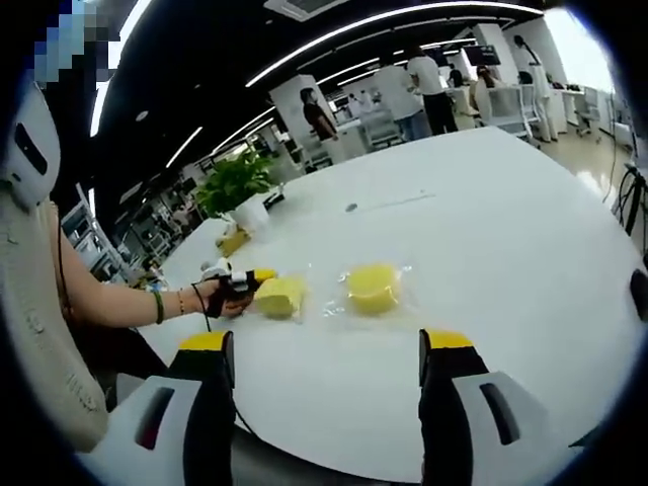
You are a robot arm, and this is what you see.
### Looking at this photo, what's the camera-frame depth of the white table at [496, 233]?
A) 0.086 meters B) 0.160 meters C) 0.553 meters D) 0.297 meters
D

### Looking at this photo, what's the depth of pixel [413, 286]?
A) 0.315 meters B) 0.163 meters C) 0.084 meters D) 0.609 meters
A

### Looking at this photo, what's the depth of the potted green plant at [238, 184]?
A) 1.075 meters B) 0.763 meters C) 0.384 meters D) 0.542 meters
B

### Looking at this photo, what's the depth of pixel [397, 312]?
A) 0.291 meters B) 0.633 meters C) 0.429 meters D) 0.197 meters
A

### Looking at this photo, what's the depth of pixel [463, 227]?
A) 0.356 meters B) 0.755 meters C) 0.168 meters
A

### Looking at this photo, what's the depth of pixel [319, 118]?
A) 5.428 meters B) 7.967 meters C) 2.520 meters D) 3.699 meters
C

